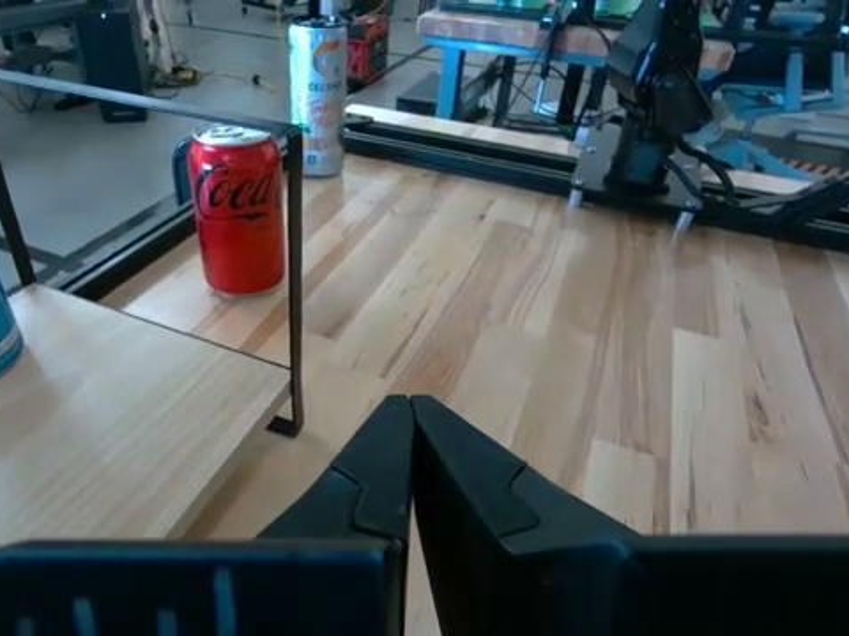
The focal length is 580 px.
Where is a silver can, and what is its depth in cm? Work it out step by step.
Pixel: (317, 34)
Edge pixels: (290, 97), (345, 95)
Span in the image = √((345 − 290)² + (97 − 95)²) = 55 px
Real span ≈ 5.5 cm
Distance from the camera = focal length × real span ÷ span in the image = 580 × 5.5 ÷ 55 = 58.0 cm
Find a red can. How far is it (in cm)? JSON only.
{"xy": [236, 152], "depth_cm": 38.6}
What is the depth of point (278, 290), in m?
0.46
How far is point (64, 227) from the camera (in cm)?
237.2
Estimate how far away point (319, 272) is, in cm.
48.5
